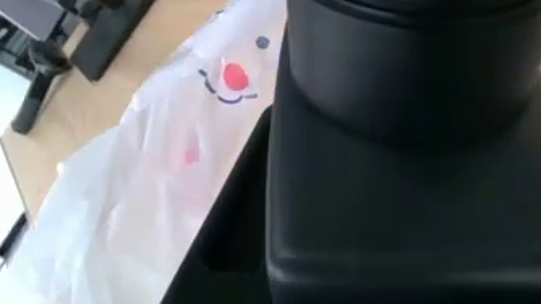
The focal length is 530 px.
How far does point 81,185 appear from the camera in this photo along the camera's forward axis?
16.2 centimetres

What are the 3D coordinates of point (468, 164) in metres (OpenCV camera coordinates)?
(0.026, 0.002, 0.066)

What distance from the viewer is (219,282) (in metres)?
0.08

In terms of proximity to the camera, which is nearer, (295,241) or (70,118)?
(295,241)

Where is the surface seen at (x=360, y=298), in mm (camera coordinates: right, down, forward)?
(10, 17, 60)

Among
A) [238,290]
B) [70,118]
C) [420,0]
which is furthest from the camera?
[70,118]

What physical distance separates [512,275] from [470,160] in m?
0.02

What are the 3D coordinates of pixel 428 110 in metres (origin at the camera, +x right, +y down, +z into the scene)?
(0.019, -0.005, 0.063)

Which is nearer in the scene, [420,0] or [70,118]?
[420,0]

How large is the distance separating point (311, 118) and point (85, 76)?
0.76 meters

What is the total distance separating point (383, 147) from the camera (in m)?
0.07

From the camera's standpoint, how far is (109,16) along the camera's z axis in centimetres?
84.4

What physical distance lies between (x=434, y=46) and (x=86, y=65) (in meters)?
0.81

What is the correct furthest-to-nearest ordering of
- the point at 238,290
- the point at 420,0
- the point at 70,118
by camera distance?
the point at 70,118 → the point at 238,290 → the point at 420,0

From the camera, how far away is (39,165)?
2.465 ft

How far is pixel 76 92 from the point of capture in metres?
0.80

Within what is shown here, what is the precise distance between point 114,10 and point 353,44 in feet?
2.77

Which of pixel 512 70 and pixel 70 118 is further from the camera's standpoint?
pixel 70 118

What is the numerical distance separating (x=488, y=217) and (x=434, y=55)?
0.067ft

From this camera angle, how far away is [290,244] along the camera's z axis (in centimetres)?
6.1

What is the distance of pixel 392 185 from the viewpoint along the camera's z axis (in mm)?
65

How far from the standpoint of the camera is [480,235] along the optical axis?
2.34 inches
